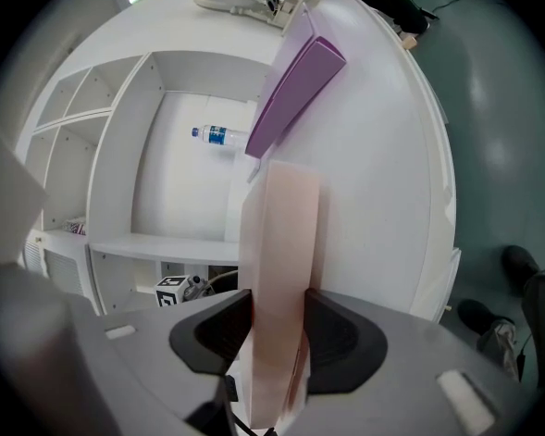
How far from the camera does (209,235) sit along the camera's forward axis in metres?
0.606

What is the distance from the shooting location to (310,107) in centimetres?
14.4

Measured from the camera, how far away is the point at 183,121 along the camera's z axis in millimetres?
521

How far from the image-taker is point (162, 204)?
530mm

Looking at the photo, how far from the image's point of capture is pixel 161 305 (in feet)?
0.689

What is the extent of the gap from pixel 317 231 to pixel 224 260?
313 mm

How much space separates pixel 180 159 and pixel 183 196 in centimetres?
16.6

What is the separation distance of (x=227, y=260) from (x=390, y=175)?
14.96 inches

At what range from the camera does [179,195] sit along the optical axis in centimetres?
55.2

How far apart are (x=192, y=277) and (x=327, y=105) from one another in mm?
379

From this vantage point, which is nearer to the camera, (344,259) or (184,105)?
(344,259)

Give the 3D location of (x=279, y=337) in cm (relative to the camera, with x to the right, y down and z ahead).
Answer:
(0.5, 10.3, 9.9)

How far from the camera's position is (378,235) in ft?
0.210

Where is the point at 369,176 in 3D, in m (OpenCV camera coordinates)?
(0.058, -0.026, 0.072)

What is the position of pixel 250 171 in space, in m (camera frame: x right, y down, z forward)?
(-0.081, -0.168, 0.495)

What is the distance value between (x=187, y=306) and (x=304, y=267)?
8.6 cm

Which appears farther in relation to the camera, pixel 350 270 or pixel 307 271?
pixel 307 271

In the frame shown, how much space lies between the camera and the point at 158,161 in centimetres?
50.7

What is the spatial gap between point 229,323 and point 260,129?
24.3 centimetres

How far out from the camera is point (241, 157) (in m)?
0.584

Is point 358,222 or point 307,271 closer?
point 358,222

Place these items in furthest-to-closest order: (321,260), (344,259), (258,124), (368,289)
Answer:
(258,124)
(321,260)
(344,259)
(368,289)

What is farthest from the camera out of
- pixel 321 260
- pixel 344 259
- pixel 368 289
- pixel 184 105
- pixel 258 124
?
pixel 184 105
